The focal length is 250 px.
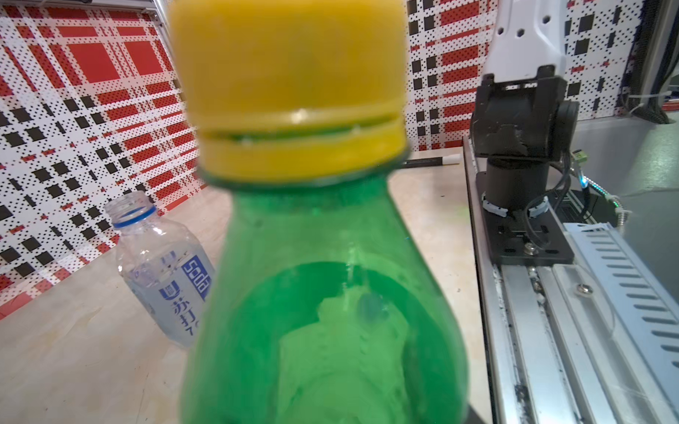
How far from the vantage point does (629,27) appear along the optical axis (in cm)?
43.4

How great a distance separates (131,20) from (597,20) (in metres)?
1.001

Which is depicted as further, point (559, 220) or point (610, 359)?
point (559, 220)

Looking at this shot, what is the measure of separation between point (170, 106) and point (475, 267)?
841 millimetres

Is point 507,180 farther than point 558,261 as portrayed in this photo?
Yes

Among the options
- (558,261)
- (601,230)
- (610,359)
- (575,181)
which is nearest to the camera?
(610,359)

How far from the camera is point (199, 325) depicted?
233mm

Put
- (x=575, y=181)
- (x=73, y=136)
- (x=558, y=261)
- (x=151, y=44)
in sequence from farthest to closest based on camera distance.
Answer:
(x=151, y=44) → (x=73, y=136) → (x=575, y=181) → (x=558, y=261)

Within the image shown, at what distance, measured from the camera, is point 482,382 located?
186 mm

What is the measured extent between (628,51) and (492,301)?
0.559 metres

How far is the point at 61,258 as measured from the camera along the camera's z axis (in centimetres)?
52.7

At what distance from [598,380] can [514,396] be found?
5.7cm

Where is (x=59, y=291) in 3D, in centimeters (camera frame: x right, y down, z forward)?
(-50.4, 13.4, 44.9)

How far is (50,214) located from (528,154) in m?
0.821

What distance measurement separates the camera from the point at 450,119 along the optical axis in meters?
0.585

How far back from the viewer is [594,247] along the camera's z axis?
10.18 inches

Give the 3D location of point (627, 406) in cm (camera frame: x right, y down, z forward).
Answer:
(18.3, 11.6, 15.8)

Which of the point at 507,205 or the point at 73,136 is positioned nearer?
the point at 507,205

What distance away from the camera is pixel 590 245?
10.27 inches

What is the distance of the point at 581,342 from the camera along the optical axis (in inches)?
7.60

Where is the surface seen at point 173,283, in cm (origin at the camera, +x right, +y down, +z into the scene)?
(-14.2, 5.7, 21.3)

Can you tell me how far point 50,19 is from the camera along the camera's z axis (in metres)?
0.493

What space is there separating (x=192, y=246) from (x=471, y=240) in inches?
12.21
